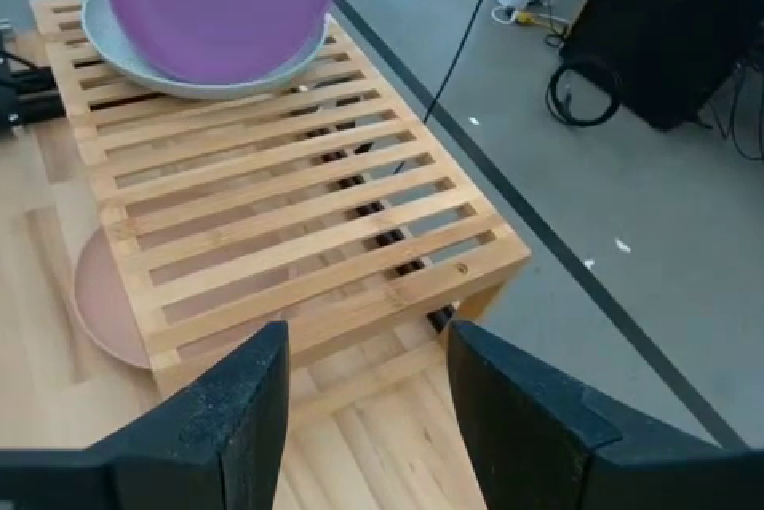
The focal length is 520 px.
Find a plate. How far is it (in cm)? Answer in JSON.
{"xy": [218, 16], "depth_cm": 36.9}
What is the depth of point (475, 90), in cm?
218.8
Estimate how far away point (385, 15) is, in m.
2.446
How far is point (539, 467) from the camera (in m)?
0.071
